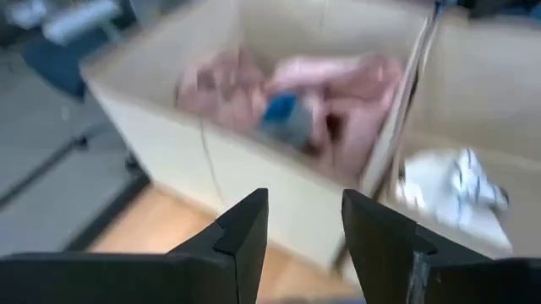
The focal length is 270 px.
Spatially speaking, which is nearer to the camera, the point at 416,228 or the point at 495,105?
the point at 416,228

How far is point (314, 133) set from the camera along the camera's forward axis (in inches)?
12.09

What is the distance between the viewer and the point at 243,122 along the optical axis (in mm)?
382

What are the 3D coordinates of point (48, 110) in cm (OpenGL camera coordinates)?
(-158.2, 31.5, -190.8)

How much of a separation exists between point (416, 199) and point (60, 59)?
1452 mm

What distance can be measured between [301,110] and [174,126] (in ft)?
0.50

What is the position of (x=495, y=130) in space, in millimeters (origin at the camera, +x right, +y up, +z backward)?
(319, 35, -387)

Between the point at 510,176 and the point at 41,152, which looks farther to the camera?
the point at 41,152

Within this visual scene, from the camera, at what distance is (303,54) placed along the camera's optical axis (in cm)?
45.1

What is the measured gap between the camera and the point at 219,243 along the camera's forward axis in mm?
64

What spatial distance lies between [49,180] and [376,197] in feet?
6.30

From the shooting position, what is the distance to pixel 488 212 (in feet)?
1.06

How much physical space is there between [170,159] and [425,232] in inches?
10.95

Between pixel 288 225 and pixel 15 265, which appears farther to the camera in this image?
pixel 288 225

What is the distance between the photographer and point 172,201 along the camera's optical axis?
398 millimetres

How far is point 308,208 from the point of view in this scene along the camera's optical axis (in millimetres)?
224

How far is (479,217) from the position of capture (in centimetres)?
31.0

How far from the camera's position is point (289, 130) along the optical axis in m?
0.31

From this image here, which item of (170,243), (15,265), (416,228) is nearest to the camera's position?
(15,265)

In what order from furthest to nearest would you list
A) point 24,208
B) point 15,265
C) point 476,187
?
point 24,208 → point 476,187 → point 15,265

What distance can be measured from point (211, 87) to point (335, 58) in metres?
0.20

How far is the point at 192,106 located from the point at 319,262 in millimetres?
265

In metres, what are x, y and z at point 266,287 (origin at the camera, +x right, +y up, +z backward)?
(-0.007, -0.159, -0.326)
